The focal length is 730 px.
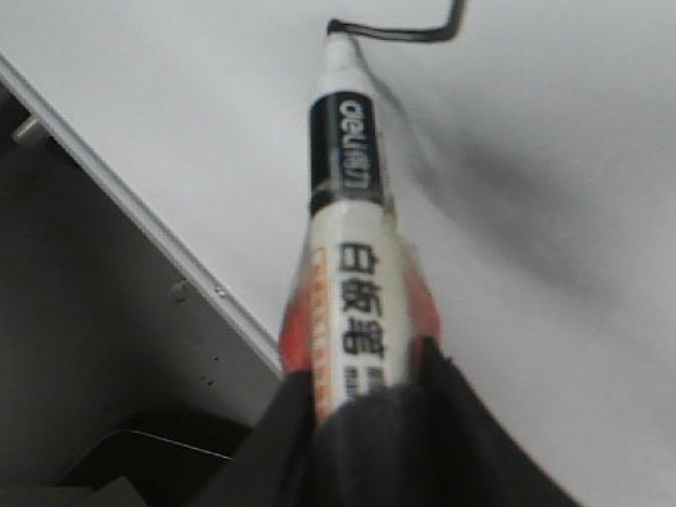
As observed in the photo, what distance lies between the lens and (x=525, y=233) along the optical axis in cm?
15.6

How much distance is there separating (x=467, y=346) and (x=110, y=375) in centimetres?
94.0

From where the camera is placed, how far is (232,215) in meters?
0.26

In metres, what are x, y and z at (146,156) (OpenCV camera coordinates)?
(-0.074, -0.037, 0.282)

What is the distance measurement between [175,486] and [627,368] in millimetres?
778

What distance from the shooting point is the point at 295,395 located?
10.3 centimetres

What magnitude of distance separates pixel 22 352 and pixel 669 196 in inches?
43.19

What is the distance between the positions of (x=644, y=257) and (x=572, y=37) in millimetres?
44

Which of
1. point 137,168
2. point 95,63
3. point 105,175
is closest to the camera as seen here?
point 95,63

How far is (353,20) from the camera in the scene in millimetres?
161

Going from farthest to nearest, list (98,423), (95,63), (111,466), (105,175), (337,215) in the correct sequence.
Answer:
(98,423)
(111,466)
(105,175)
(95,63)
(337,215)

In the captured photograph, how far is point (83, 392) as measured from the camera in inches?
41.44

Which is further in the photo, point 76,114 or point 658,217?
point 76,114

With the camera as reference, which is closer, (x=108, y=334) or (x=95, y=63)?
(x=95, y=63)

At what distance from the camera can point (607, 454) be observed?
17.4cm

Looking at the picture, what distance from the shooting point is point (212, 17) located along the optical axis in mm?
200

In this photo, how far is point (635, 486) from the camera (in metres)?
0.17

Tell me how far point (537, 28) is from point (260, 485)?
0.09m

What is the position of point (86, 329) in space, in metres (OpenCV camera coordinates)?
(-0.361, 0.109, 1.074)

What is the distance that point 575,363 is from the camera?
0.544 feet

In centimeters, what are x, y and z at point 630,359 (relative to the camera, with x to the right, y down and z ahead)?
(6.1, 2.2, 15.3)

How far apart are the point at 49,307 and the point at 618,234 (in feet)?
3.50

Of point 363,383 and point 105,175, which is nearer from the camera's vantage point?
point 363,383
